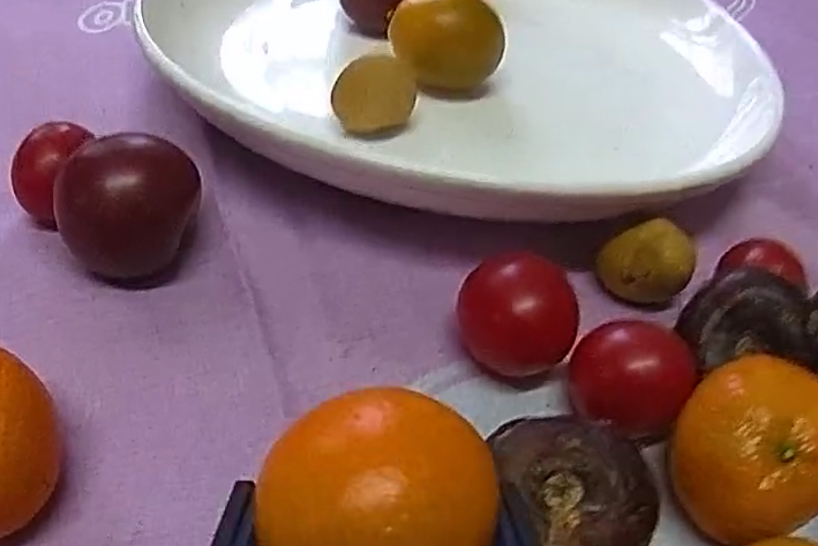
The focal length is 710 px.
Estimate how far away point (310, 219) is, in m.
0.209
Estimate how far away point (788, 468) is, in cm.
12.9
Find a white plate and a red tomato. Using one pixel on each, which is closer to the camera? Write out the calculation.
White plate: at (629, 91), depth ≈ 26.6 cm
Red tomato: at (520, 311), depth ≈ 16.3 cm
Comparison: 16.3 < 26.6
Answer: red tomato
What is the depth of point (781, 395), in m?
0.135
